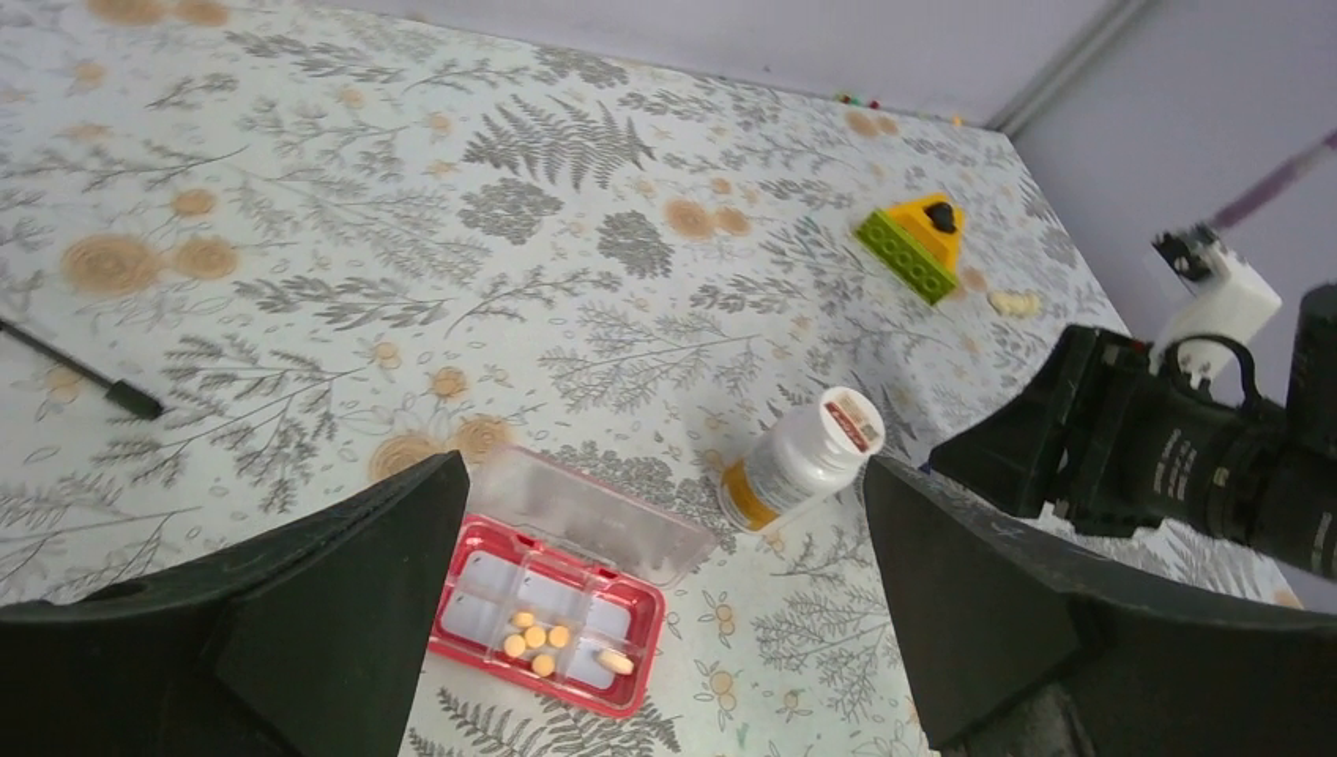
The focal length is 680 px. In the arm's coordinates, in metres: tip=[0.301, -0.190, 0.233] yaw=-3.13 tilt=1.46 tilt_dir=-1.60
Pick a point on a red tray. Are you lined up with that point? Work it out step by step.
Red tray: at (473, 612)
Where the gripper would land if it went straight down: (492, 654)
Offset right in the picture ≈ -0.010 m
Offset up in the picture ≈ 0.021 m
Picture right, in the arm's axes = (cos(yaw), sin(yaw)) = (cos(-3.13), sin(-3.13)) = (-1.000, -0.012)
Picture up, in the arm's axes = (-sin(yaw), cos(yaw)) = (0.012, -1.000)
Move = offset right × picture right + offset up × picture up = -0.010 × (-1.000, -0.012) + 0.021 × (0.012, -1.000) = (0.010, -0.021) m
Target = tip + move = (0.301, -0.190) + (0.010, -0.021) = (0.311, -0.211) m
Distance to move = √(0.010² + (-0.021)²) = 0.023 m
Lined up (within 0.02 m)? 0.023 ≥ 0.02, so no
